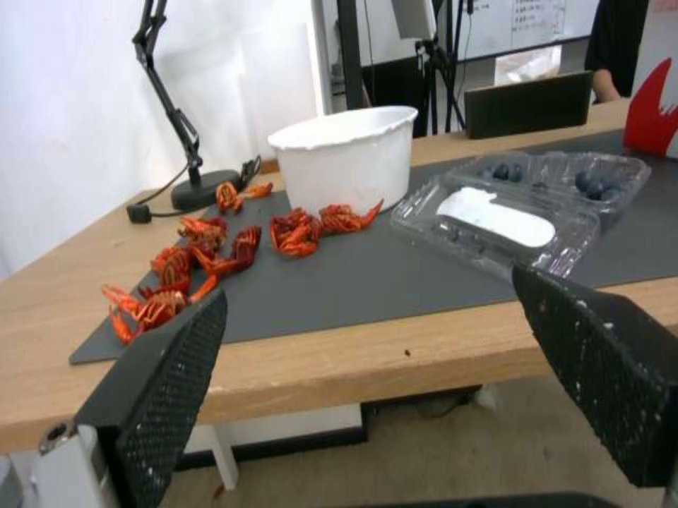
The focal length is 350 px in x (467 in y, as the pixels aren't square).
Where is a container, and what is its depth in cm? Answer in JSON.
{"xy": [347, 157], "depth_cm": 43.3}
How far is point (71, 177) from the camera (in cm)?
86.6
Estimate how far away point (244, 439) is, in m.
1.203
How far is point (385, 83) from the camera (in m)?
2.590
